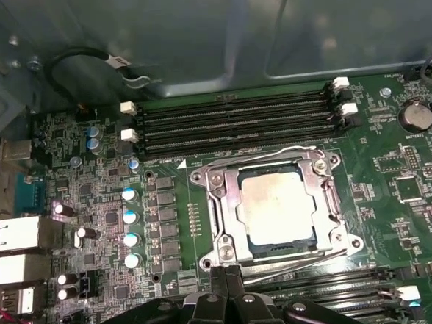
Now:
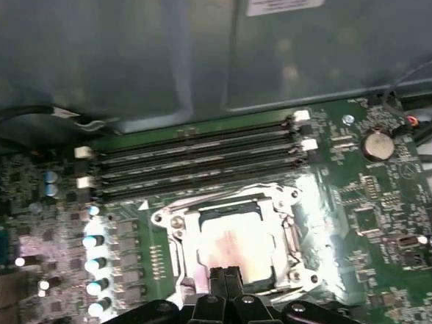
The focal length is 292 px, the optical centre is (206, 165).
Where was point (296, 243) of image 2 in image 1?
[337, 206]
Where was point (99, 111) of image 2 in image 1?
[146, 67]
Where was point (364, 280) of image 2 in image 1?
[408, 248]
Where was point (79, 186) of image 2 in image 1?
[122, 137]
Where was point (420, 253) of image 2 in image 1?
out of view
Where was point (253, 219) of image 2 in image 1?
[293, 179]
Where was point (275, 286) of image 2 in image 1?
[316, 247]
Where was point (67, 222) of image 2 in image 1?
[106, 178]
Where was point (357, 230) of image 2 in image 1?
[399, 198]
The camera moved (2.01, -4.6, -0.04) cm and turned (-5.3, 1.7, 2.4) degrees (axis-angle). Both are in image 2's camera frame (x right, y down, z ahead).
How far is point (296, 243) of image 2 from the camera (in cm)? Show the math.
Same point in image 1: (337, 206)
Lens distortion: small
Without the rotation = (337, 206) rotated by (5.3, -1.7, -2.4) degrees = (327, 173)
Parallax in y = 173 − 243 = -70 px
Pixels from centre = 173 − 165 = 8 px
Depth = (focal length × move down − pixels from centre × move ahead) ÷ parallax = (292 × (-4.6) − 8 × (-0.04)) ÷ (-70) = (-1343.2 − (-0.32)) ÷ (-70) = -1342.88 ÷ (-70) = 19.2 cm
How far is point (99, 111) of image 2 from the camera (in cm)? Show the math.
Same point in image 1: (146, 67)
Lens distortion: small
Without the rotation = (146, 67) rotated by (5.3, -1.7, -2.4) degrees = (130, 38)
Parallax in y = 38 − 111 = -73 px
Pixels from centre = 38 − 165 = -127 px
Depth = (focal length × move down − pixels from centre × move ahead) ÷ parallax = (292 × (-4.6) − (-127) × (-0.04)) ÷ (-73) = (-1343.2 − 5.08) ÷ (-73) = -1348.28 ÷ (-73) = 18.5 cm
